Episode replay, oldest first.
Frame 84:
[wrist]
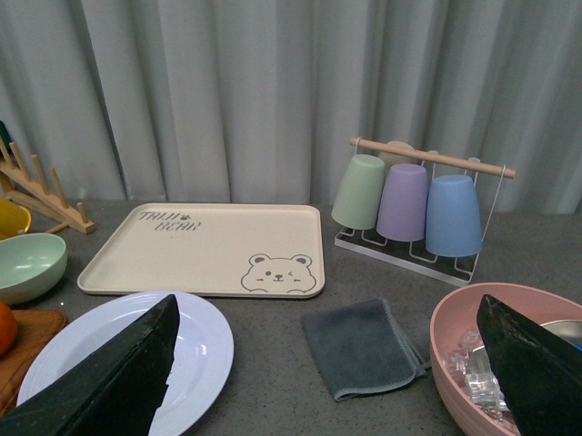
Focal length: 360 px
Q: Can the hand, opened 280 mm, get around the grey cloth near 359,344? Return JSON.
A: {"estimate": true}
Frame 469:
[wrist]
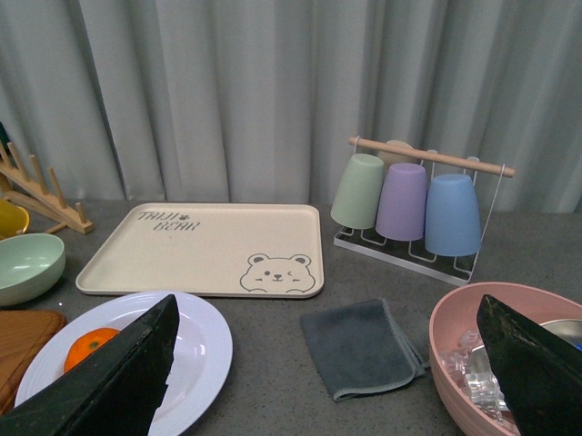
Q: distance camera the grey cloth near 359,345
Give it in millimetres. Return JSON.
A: {"estimate_mm": 454}
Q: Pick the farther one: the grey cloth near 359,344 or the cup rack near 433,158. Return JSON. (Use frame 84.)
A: {"estimate": "cup rack"}
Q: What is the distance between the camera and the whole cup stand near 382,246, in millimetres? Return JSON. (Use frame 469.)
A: {"estimate_mm": 646}
